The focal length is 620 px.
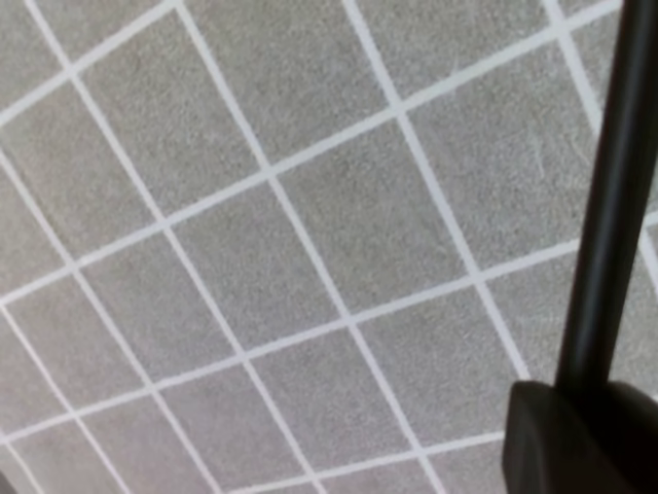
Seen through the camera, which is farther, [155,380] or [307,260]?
[155,380]

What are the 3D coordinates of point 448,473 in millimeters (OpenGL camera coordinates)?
(40, -64, -194)

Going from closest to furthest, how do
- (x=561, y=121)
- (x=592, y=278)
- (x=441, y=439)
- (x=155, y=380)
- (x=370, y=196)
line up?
(x=592, y=278)
(x=561, y=121)
(x=370, y=196)
(x=441, y=439)
(x=155, y=380)

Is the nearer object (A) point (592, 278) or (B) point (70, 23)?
(A) point (592, 278)

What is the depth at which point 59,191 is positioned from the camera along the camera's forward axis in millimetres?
194

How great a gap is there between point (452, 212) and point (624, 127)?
2.92 inches

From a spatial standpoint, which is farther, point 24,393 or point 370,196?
point 24,393

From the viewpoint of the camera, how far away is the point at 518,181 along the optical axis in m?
0.153

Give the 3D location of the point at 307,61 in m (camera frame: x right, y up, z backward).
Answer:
(-0.003, 0.051, -0.156)

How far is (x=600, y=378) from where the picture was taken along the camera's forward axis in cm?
9.8

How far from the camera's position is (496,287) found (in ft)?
0.544

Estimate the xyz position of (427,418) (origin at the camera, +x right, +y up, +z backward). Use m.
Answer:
(0.033, -0.046, -0.189)

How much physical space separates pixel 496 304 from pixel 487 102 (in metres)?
0.053

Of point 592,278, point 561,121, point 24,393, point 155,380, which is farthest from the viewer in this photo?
point 24,393

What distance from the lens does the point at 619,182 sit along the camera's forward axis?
0.090 metres

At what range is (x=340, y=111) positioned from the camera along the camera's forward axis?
15.9cm

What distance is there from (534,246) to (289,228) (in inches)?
2.57

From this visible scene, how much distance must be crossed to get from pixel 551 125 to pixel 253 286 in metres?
0.093

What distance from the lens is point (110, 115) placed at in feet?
0.586

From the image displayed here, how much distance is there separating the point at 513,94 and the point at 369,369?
0.088m

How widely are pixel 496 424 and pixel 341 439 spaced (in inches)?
1.93

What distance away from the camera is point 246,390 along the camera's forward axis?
205 mm

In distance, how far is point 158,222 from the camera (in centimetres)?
18.8
